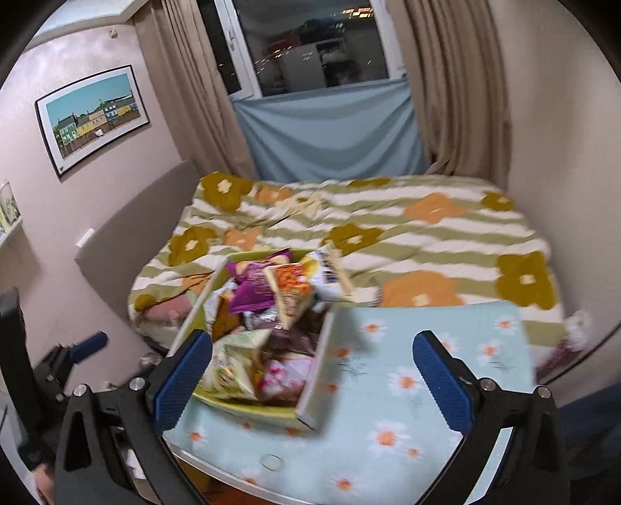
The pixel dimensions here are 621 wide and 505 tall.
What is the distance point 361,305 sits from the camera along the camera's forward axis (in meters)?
0.708

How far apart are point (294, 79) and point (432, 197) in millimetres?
1135

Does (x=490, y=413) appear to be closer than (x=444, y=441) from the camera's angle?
Yes

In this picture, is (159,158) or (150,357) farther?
(159,158)

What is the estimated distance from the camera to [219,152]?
1.384 m

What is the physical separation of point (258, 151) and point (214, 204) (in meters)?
0.603

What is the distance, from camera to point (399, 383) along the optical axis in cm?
34.9

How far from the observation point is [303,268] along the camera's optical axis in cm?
33.6

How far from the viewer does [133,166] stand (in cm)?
107.3

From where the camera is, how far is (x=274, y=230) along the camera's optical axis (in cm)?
114.5

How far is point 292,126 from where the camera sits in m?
1.397

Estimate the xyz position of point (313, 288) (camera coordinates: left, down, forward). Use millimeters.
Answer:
(-4, 31, 323)

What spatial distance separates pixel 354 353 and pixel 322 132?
142.5 cm

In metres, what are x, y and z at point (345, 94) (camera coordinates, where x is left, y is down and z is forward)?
(-0.214, -1.054, 1.192)

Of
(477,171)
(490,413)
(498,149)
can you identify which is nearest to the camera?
(490,413)

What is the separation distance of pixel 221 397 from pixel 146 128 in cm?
167.0

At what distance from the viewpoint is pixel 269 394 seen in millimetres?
311

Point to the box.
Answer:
(232, 404)
